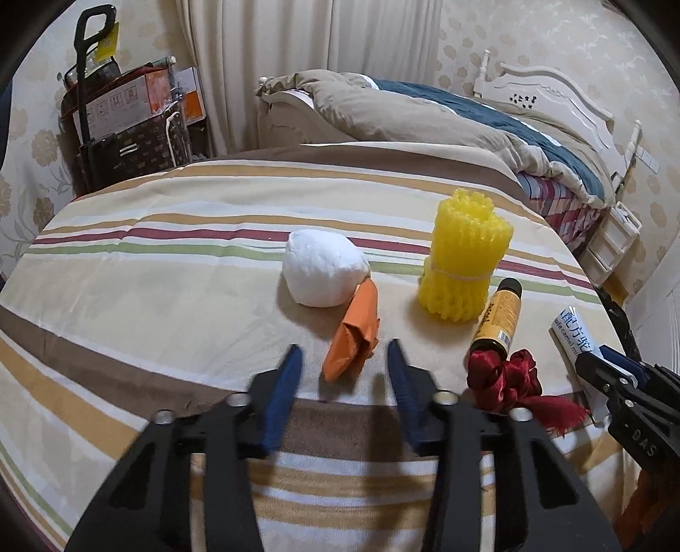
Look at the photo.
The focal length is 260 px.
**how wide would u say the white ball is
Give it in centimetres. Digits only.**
4.8

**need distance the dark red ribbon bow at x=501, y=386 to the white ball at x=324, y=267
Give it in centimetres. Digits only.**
10.8

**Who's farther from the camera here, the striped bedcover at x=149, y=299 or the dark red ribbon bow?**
striped bedcover

